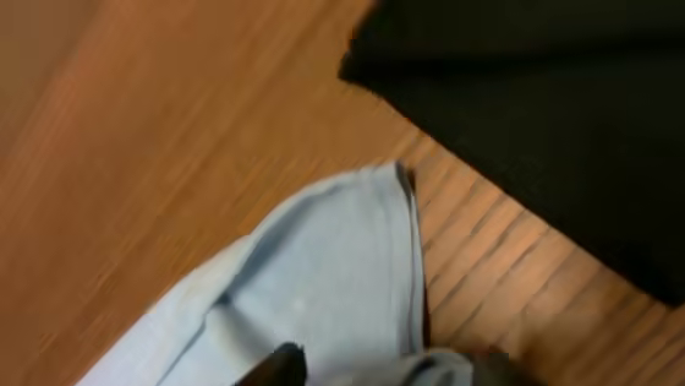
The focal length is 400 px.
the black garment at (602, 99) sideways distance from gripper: right: 7.1 cm
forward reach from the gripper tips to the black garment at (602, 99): 6.5 cm
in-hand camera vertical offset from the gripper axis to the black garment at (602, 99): up: 5.3 cm
